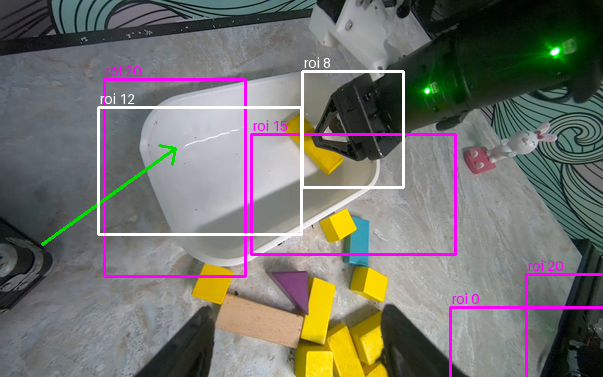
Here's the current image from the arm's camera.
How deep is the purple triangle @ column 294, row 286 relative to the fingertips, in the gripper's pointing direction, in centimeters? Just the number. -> 9.7
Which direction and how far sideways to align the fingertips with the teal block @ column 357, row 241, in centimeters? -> right by 8.0
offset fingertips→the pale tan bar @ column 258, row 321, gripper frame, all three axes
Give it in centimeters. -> left by 4.1; down by 12.1; forward by 7.6
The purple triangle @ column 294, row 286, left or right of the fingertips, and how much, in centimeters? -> left by 0.4
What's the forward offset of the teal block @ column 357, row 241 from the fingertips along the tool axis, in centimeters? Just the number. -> 16.2
